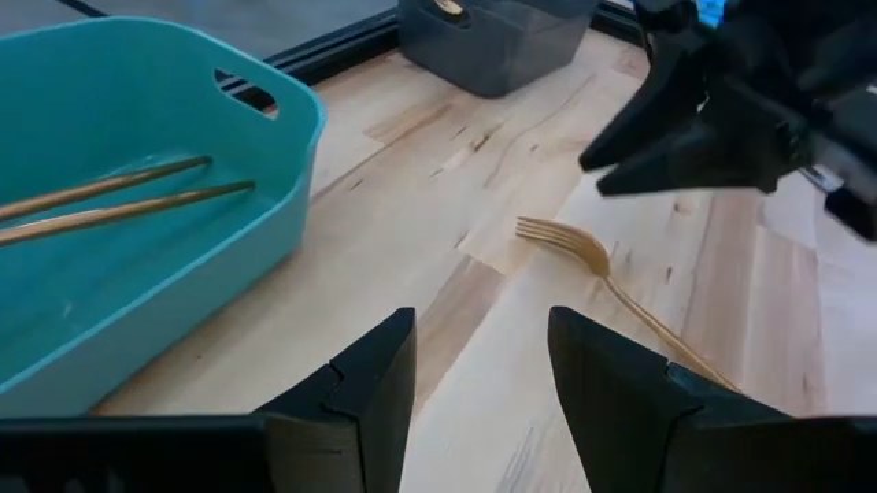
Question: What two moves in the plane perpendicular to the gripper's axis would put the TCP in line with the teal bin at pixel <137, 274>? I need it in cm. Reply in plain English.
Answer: The gripper should go 16.0 cm to the left and 2.9 cm down.

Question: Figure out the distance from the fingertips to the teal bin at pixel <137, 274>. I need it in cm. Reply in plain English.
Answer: About 19.2 cm.

